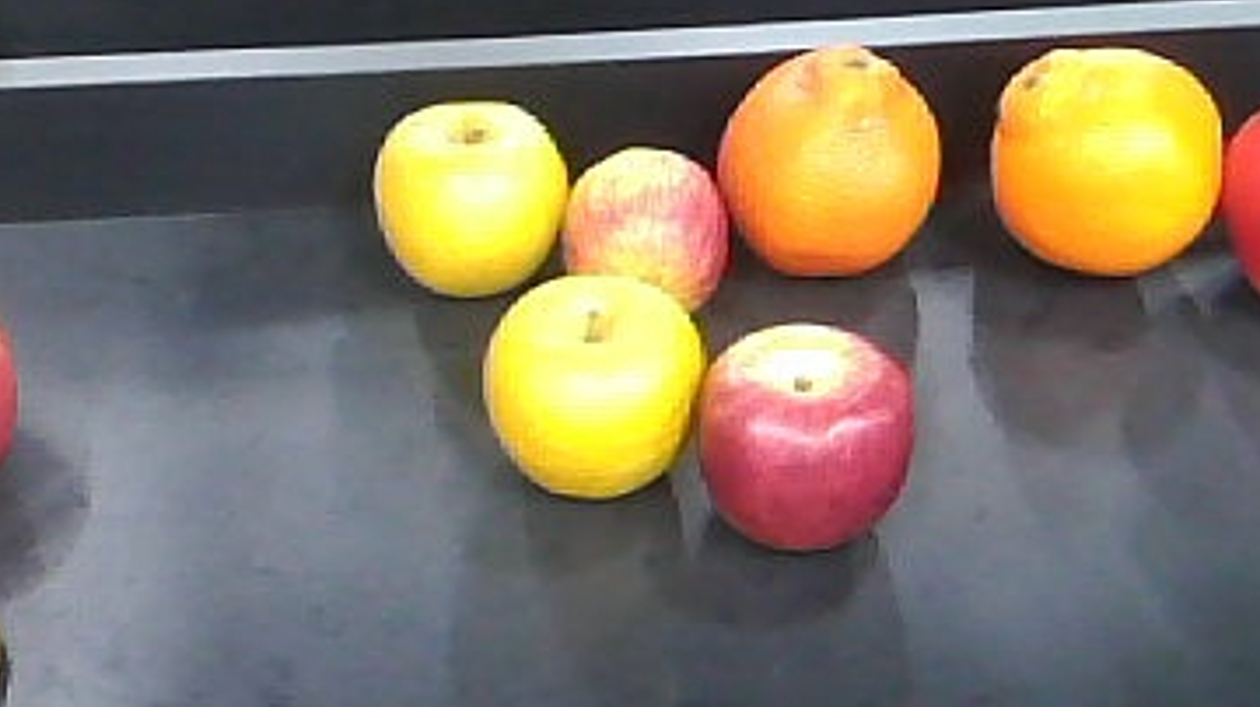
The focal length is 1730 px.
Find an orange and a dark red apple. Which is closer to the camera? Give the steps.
Orange: pixel (827, 166), depth ≈ 69.5 cm
Dark red apple: pixel (803, 404), depth ≈ 59.2 cm
Compare the depths: 59.2 < 69.5
Closer to the camera: dark red apple
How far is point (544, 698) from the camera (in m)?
0.580
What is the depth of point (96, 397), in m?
0.689
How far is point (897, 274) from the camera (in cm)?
74.9
